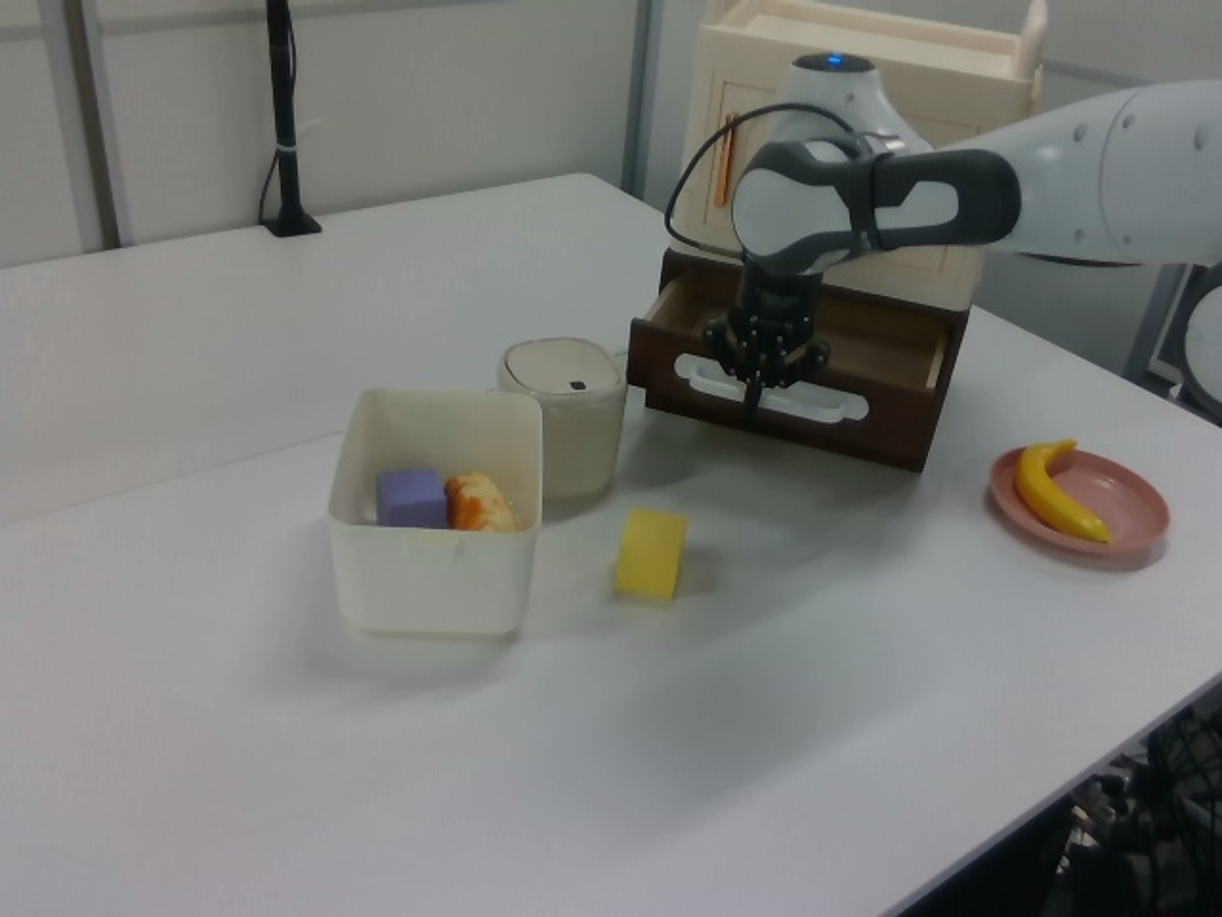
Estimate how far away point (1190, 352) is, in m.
0.626
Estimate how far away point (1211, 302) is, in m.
0.606
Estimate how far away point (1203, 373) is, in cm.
61.6
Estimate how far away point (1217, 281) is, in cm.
60.9
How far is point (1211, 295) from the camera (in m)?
0.609
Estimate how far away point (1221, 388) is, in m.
0.608
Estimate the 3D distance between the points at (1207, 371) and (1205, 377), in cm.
0.5
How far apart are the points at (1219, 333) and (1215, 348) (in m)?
0.008
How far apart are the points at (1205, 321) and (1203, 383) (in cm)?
3.4
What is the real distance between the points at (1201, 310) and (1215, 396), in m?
0.046
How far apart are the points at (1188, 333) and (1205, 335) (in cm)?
2.4
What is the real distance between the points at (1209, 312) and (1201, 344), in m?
0.017
